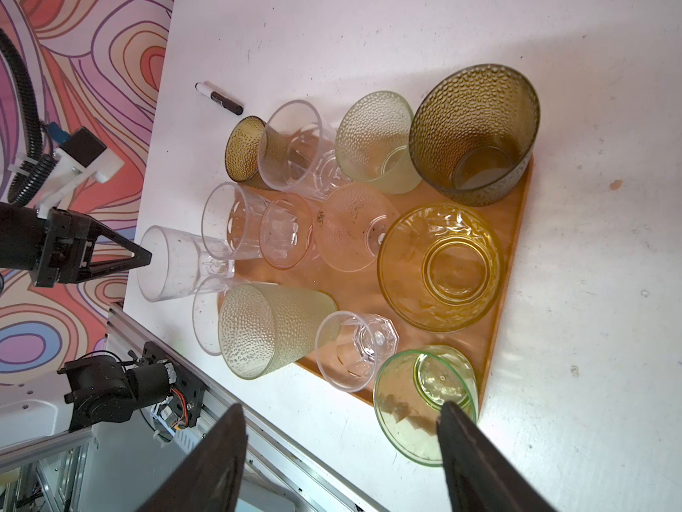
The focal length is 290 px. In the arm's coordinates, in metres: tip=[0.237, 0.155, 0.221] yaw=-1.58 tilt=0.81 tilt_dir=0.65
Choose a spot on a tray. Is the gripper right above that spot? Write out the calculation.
Tray: at (352, 289)
Going straight down, the gripper lands at: (454, 340)
Error right in the picture ~ -0.107 m
Error up in the picture ~ 0.047 m
Picture right, in the arm's axes = (cos(yaw), sin(yaw)) = (cos(-1.58), sin(-1.58)) = (-0.009, -1.000)
Picture up, in the arm's axes = (-sin(yaw), cos(yaw)) = (1.000, -0.009)
Move = error right * picture right + error up * picture up = -0.107 * (-0.009, -1.000) + 0.047 * (1.000, -0.009) = (0.048, 0.107) m
Goal = tip + move = (0.237, 0.155) + (0.048, 0.107) = (0.285, 0.262) m
Length of the move = sqrt(0.048**2 + 0.107**2) = 0.117 m
Lined up (within 0.02 m)? 0.117 >= 0.02, so no
